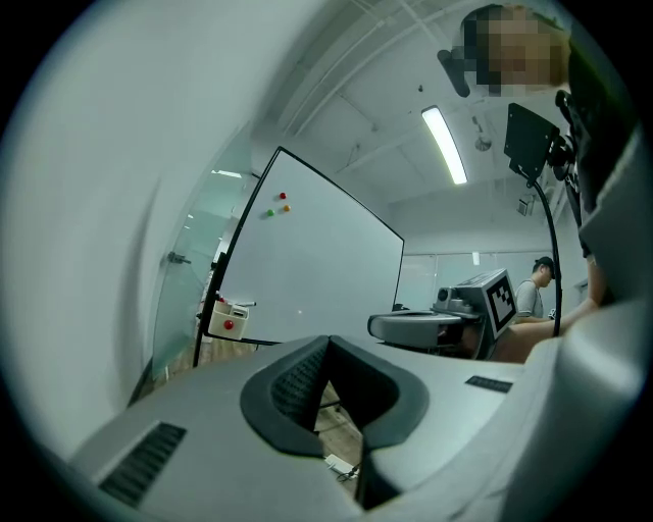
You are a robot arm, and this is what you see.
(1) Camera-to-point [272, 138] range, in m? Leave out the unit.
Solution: 2.06
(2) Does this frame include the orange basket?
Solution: no
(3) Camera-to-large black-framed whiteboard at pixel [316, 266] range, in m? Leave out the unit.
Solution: 0.74
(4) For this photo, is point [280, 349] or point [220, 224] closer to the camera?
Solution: point [280, 349]
